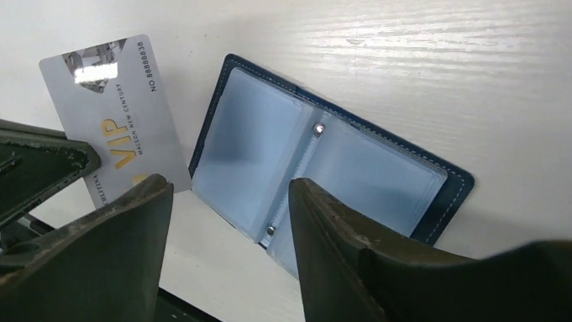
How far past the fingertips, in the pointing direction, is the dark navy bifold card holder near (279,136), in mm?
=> 62 millimeters.
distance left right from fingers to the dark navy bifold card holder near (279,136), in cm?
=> 2.9 centimeters to the right.
